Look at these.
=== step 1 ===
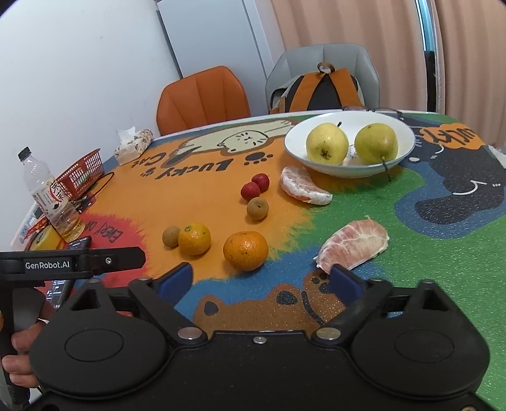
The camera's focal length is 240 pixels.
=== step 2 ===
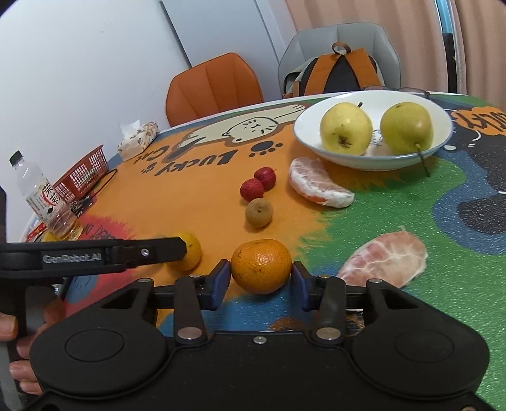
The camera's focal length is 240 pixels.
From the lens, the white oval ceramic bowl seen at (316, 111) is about 31.9 cm away.
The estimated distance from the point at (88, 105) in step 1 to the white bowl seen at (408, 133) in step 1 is 106.4 cm.
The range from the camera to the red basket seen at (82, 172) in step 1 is 61.4 cm.
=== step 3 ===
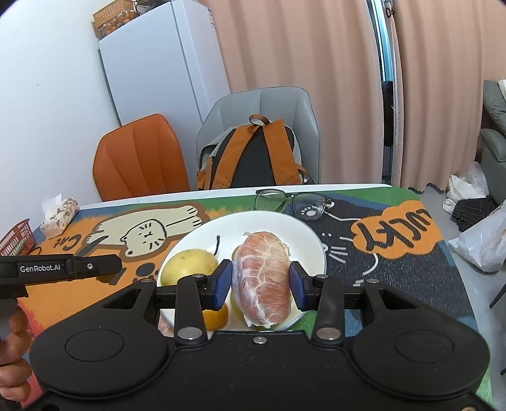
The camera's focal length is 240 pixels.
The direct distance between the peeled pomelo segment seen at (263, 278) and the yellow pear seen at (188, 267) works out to 15.2 cm.
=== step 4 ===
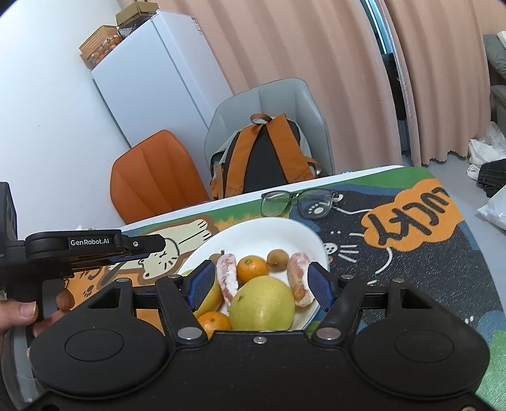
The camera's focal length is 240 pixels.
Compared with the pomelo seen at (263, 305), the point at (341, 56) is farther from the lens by 90.6 cm.
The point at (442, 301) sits 17.0 cm from the camera.
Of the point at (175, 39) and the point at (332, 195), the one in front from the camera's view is the point at (332, 195).
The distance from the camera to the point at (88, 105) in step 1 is 71.1 cm.
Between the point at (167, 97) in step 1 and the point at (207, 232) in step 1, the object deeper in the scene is the point at (167, 97) in step 1.
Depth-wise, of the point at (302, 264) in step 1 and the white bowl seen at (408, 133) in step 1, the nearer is the point at (302, 264) in step 1.
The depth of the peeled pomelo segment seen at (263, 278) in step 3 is 12.1 cm.
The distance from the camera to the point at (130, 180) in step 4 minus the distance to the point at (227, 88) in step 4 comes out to -22.3 cm.
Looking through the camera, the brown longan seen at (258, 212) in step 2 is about 21.8 cm away.
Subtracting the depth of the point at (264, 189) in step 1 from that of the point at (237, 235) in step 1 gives -10.1 cm.
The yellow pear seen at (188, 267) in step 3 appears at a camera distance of 24.6 cm.
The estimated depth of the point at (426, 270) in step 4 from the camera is 20.6 cm.
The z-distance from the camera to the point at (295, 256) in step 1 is 23.6 cm.
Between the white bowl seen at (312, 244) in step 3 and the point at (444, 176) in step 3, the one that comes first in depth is the white bowl seen at (312, 244) in step 3.
